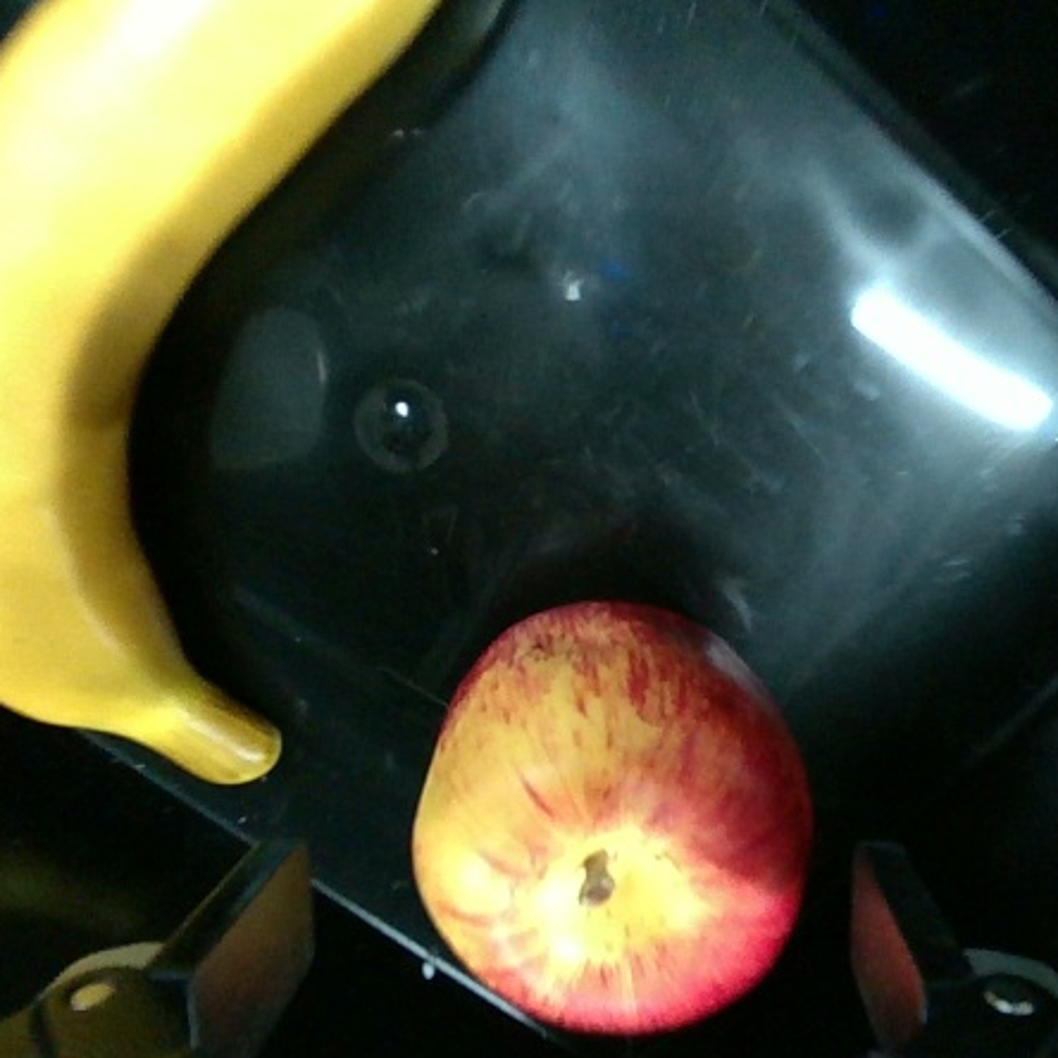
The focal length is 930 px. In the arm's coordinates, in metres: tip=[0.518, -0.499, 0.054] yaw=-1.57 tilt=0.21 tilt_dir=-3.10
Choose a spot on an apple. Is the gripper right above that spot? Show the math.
Apple: pixel (613, 811)
Spot straight below the gripper: (581, 895)
Offset right in the image ≈ 0.006 m
Offset up in the image ≈ 0.027 m
Image right, in the arm's axes = (cos(yaw), sin(yaw)) = (cos(-1.57), sin(-1.57)) = (0.001, -1.000)
Image up, in the arm's axes = (-sin(yaw), cos(yaw)) = (1.000, 0.001)
Move = offset right · image right + offset up · image up = 0.006 · (0.001, -1.000) + 0.027 · (1.000, 0.001) = (0.027, -0.006) m
Target = tip + move = (0.518, -0.499) + (0.027, -0.006) = (0.545, -0.505) m
Distance to move = √(0.027² + (-0.006)²) = 0.028 m
Lined up (within 0.02 m)? 0.028 ≥ 0.02, so no
